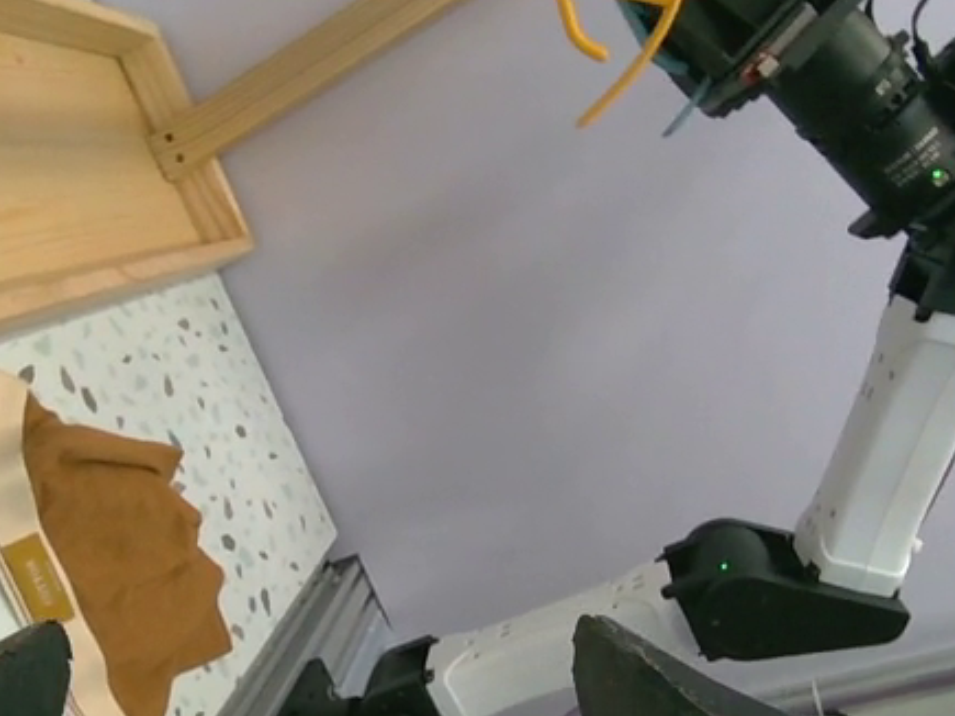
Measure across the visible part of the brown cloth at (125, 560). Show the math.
Real size ~ 8.9 cm
Endpoints: (68, 581), (196, 536)
Apparent size = sqrt((196 - 68)**2 + (581 - 536)**2) = 136 px
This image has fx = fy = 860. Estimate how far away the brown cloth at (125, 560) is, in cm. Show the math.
Depth = focal length * real size / apparent size = 860 * 8.9 / 136 = 56.3 cm
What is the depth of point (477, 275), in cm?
85.5
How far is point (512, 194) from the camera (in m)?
0.82
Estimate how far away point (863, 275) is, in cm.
77.1
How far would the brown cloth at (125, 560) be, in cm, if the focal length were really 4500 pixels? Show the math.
Depth = focal length * real size / apparent size = 4500 * 8.9 / 136 = 294.5 cm
